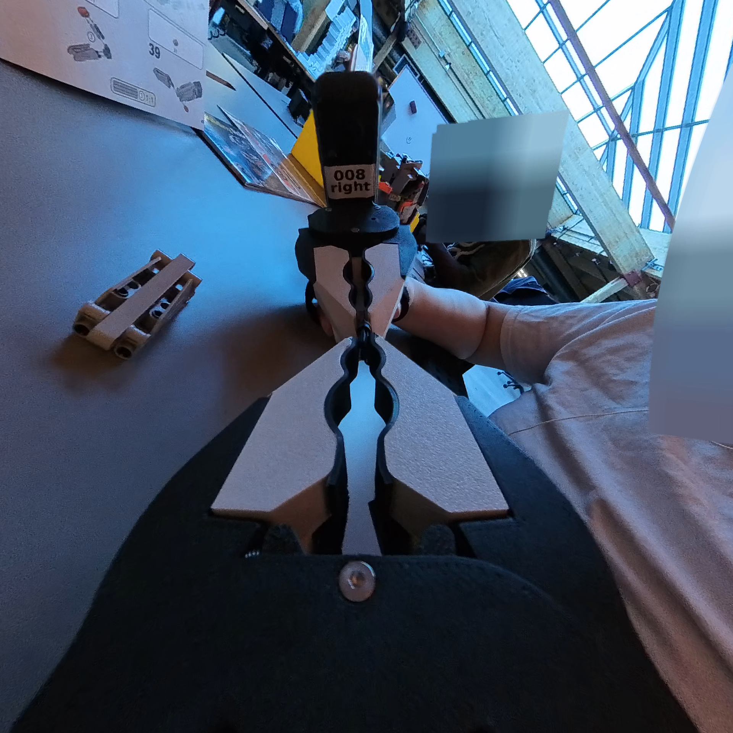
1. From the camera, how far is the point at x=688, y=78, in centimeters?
470.0 centimeters.
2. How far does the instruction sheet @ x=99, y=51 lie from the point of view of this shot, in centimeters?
21.8 centimeters.
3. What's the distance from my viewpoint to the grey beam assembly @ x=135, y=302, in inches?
5.3 inches.
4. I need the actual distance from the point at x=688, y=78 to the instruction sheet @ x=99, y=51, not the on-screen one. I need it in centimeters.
798.0 centimeters.
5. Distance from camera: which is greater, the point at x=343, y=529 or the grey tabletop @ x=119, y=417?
The point at x=343, y=529.
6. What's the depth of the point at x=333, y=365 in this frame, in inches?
4.4 inches.
